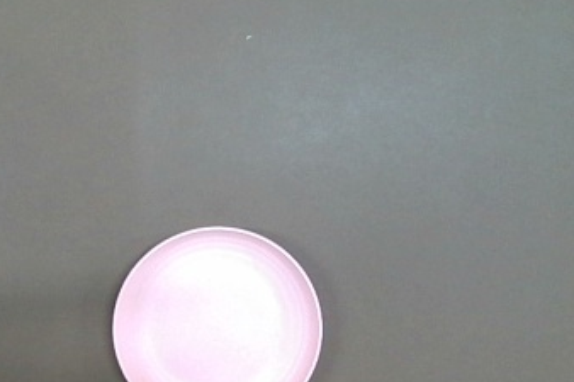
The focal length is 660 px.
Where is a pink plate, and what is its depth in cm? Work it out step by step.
Position in the image: (218, 330)
Edge pixels: (112, 329), (323, 329)
Span in pixels = 323 - 112 = 211 px
Real span ≈ 19.8 cm
Depth = focal length · real span / span in pixels = 660 · 19.8 / 211 = 61.9 cm
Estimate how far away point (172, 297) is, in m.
0.626
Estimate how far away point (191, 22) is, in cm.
59.8
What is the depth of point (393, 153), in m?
0.610
